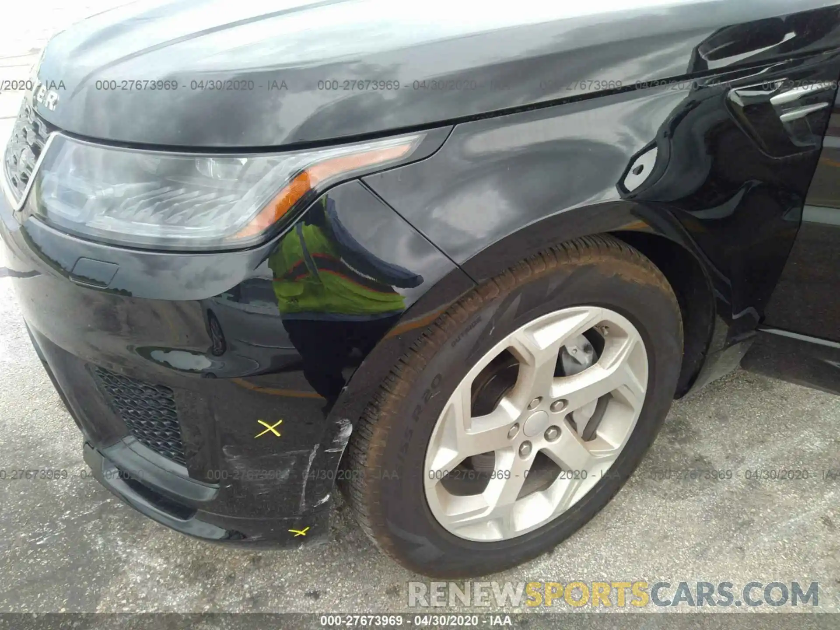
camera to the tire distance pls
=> 1.54 metres.
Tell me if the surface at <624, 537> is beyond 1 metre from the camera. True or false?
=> True.
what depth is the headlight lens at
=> 1.44 metres.
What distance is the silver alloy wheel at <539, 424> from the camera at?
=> 1.75 metres.
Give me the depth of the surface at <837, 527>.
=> 2.03 metres.
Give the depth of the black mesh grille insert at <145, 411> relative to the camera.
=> 1.62 metres.
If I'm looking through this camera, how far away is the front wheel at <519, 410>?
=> 1.69 metres.
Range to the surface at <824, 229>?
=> 1.82 metres.
